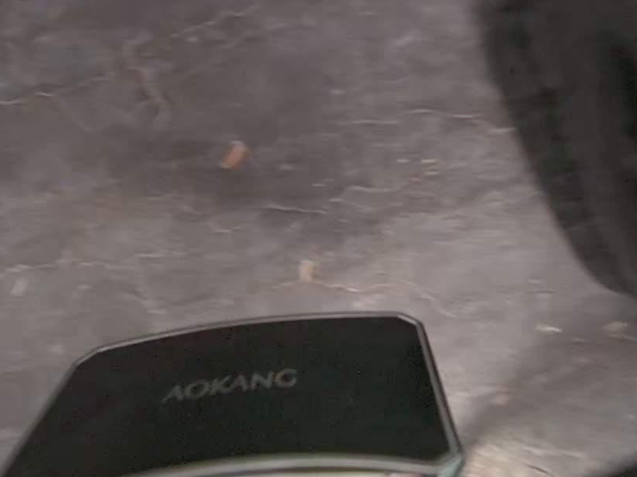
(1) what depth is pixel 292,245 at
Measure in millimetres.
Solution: around 165 mm
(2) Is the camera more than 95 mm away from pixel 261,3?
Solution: yep
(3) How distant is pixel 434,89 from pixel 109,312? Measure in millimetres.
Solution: around 117 mm
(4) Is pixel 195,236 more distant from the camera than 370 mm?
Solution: nope
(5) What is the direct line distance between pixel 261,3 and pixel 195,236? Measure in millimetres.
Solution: around 67 mm
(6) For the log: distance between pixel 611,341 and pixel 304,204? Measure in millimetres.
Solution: around 119 mm
